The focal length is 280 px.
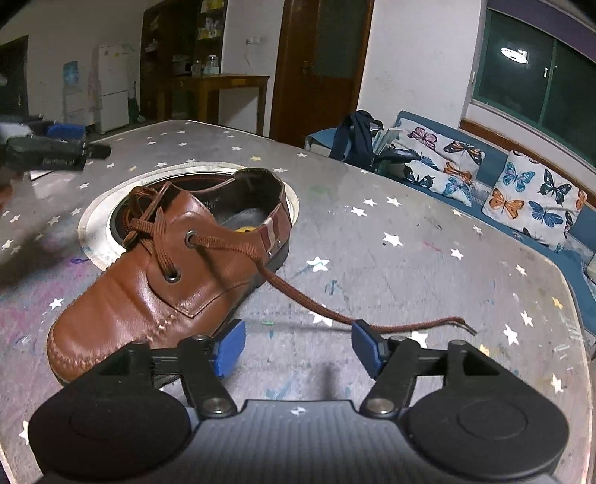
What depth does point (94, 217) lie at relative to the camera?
1.008ft

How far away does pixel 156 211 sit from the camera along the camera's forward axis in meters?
0.169

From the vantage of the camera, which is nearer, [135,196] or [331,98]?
[135,196]

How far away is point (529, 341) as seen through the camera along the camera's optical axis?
0.218 meters

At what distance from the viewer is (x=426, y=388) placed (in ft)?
0.572

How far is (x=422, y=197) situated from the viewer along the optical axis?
18.38 inches

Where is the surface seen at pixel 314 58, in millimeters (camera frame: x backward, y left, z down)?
(-2050, -147, -1826)

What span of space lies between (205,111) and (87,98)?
2.854 metres

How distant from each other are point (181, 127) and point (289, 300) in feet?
2.350

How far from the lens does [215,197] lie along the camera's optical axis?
24.4 cm

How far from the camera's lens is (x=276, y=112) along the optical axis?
2.307 meters

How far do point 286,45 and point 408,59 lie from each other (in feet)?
3.582

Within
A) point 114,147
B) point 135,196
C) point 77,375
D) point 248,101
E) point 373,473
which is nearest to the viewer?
point 373,473

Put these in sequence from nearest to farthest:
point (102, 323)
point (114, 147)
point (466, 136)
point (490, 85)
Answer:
1. point (102, 323)
2. point (114, 147)
3. point (466, 136)
4. point (490, 85)

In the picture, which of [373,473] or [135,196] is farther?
[135,196]

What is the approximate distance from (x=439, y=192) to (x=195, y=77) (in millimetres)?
1924

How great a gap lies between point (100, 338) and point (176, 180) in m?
0.345

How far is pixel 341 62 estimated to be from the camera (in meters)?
1.918

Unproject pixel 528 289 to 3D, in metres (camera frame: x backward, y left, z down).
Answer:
(-0.292, -0.329, 0.046)

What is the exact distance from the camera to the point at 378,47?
4.904ft

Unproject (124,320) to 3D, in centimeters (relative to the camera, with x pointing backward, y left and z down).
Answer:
(-14.7, 11.0, 4.0)

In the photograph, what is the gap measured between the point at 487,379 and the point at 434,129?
5.963 feet
